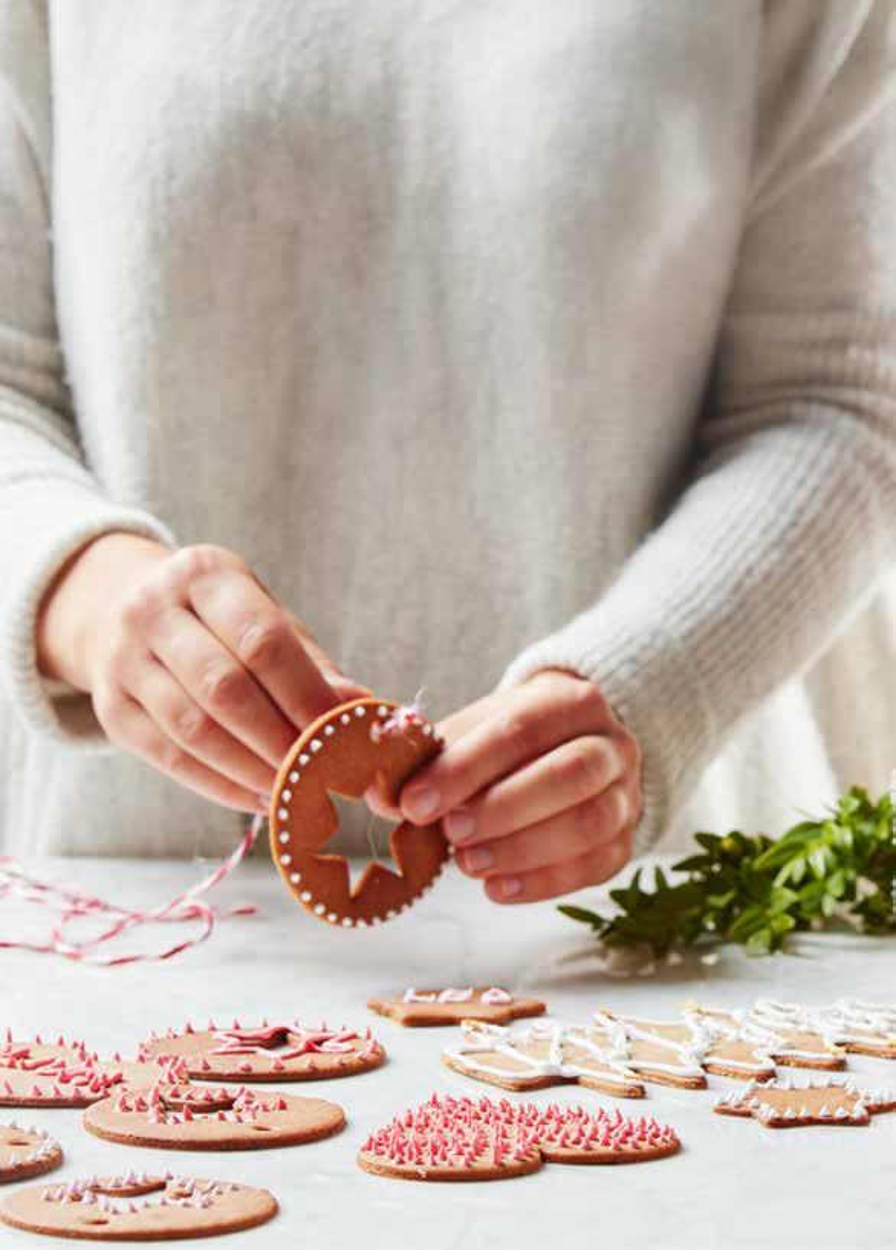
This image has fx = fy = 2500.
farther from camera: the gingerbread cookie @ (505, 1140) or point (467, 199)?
point (467, 199)
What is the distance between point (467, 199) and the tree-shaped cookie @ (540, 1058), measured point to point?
45.4 cm
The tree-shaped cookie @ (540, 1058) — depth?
77.3 cm
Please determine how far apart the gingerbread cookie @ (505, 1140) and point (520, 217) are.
51.1 cm
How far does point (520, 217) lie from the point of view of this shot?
108.7 cm
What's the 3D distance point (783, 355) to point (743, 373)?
2.5 cm
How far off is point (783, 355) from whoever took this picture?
112.9 cm
